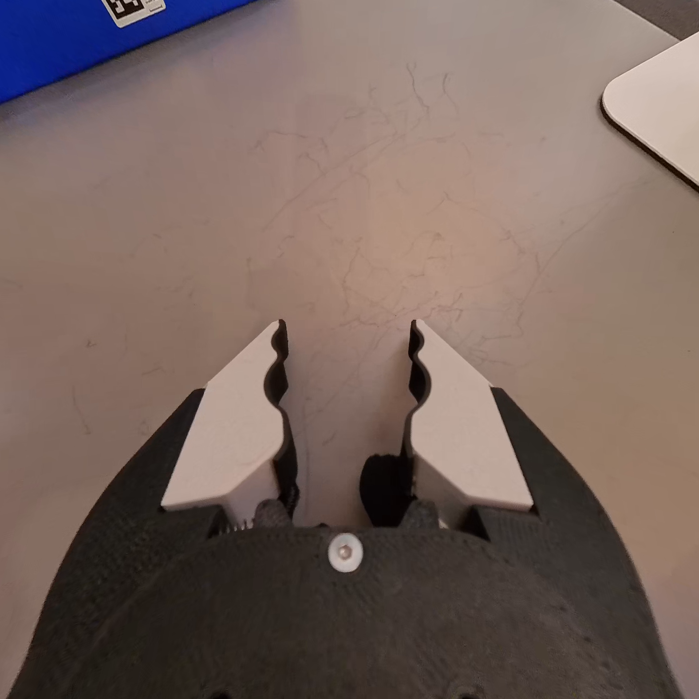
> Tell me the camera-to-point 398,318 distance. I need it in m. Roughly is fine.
~0.17 m
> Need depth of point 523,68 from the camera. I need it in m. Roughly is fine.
~0.22 m
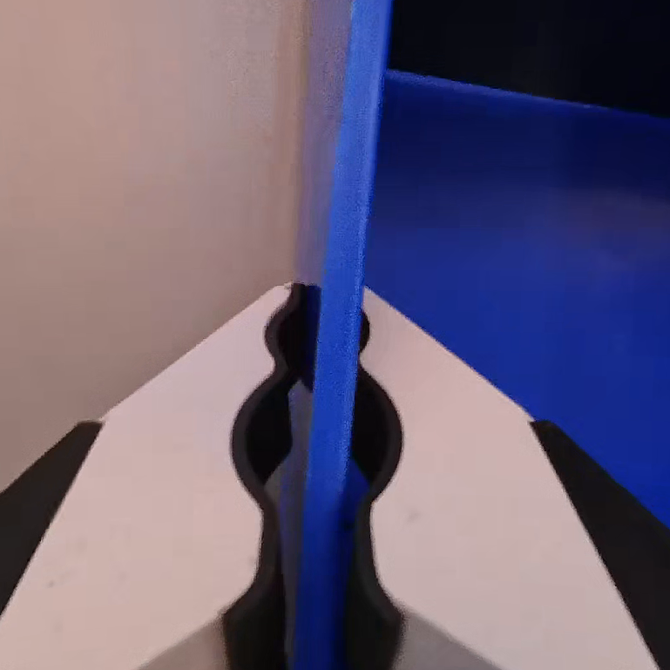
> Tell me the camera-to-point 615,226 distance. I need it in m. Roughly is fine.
~0.20 m
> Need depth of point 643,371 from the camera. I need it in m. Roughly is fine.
~0.20 m
